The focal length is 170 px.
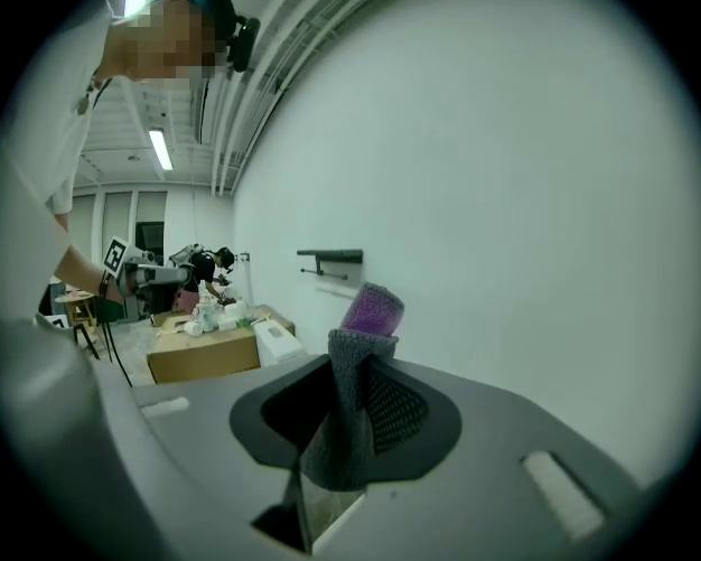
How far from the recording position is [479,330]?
319 millimetres

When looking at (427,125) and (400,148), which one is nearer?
(427,125)

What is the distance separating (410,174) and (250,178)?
231.0 centimetres

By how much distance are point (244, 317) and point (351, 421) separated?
1128mm

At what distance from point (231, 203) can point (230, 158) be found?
164.5cm

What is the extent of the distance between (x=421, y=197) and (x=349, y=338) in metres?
0.424

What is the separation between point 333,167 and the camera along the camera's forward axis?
24.61 inches

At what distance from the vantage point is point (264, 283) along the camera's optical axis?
1.449 metres

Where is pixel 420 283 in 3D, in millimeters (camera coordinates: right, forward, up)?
(182, 420, -10)

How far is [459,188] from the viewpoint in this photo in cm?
31.5

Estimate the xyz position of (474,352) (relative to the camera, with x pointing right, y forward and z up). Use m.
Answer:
(0.288, 0.329, -0.170)

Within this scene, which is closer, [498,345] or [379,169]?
[498,345]

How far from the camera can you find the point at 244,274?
7.338ft

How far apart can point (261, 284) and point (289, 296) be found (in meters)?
0.688

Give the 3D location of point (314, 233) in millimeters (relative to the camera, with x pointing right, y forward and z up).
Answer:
(-171, 763, 220)

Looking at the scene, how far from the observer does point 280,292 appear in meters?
1.158

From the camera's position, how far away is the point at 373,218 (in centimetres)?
50.9

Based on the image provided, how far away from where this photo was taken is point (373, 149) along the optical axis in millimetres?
471

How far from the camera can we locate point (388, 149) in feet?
1.420

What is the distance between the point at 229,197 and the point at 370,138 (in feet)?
14.061

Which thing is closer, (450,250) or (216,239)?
(450,250)

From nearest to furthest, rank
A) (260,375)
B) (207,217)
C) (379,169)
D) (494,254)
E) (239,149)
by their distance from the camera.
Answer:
(260,375) < (494,254) < (379,169) < (239,149) < (207,217)

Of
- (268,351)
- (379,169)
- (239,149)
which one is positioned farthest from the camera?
(239,149)
